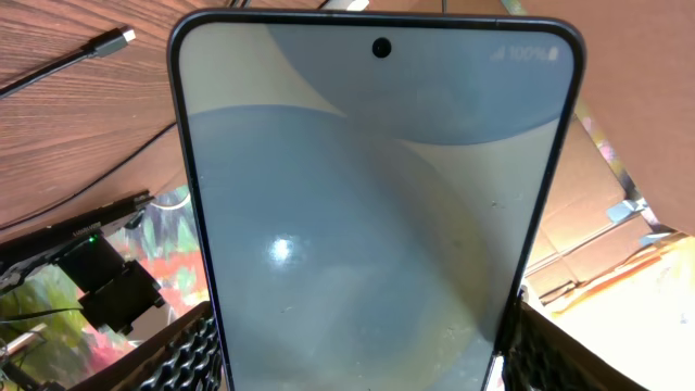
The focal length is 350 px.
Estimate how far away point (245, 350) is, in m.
0.093
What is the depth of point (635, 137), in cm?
66.7
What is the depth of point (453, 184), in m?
0.074
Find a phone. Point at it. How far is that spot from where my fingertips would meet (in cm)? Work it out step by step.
Where the fingertips would meet: pixel (344, 321), depth: about 9.5 cm
Phone: pixel (373, 124), depth: about 6.9 cm
Forward = object depth - fingertip depth = 6.9 - 9.5 = -2.6 cm
Right of the fingertips: about 0.6 cm
Down from the fingertips: about -4.8 cm
Distance = sqrt(forward^2 + right^2 + down^2) = sqrt((-2.6)^2 + 0.6^2 + (-4.8)^2) = 5.5 cm
